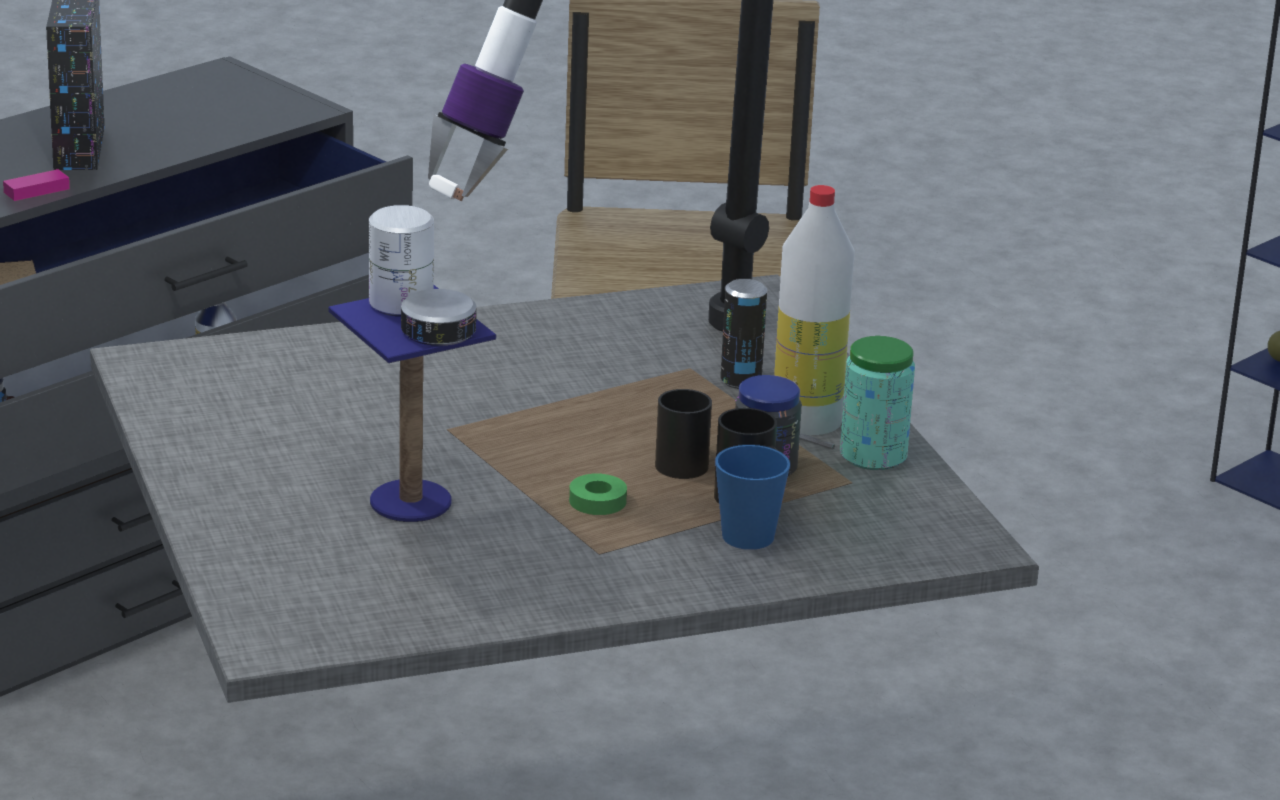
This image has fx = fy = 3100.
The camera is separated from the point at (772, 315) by 4.2 m.
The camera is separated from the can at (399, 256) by 3.5 m.
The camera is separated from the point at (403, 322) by 3.5 m.
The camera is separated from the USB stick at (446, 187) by 3.6 m.
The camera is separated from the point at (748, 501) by 3.5 m.
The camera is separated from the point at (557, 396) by 3.9 m.
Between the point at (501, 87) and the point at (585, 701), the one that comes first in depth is the point at (501, 87).
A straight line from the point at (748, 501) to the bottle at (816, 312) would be 0.3 m long.
